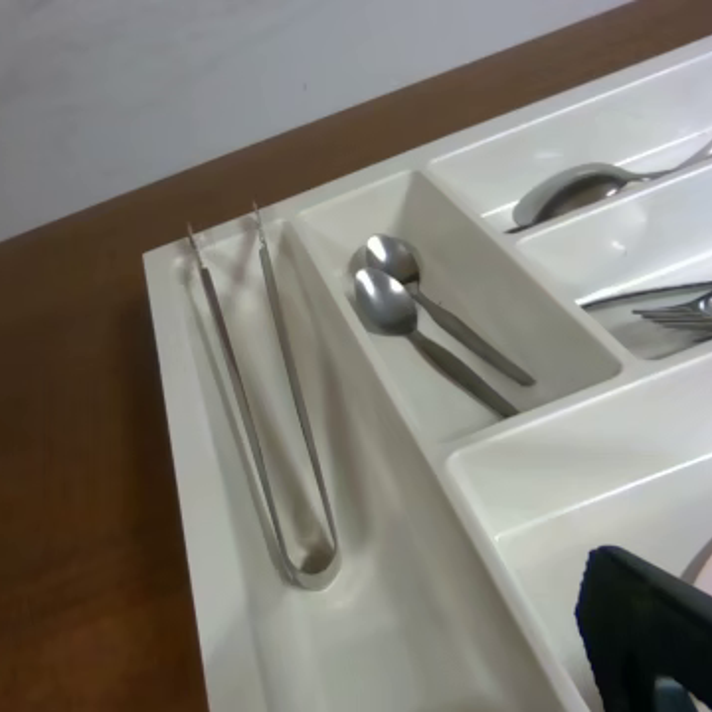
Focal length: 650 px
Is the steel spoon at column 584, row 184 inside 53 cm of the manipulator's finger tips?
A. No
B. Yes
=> B
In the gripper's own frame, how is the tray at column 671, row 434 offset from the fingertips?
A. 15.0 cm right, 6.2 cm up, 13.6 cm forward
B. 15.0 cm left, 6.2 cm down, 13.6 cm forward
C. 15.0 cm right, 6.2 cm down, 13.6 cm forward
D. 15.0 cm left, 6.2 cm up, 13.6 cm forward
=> C
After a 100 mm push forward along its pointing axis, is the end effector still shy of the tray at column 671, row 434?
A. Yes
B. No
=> A
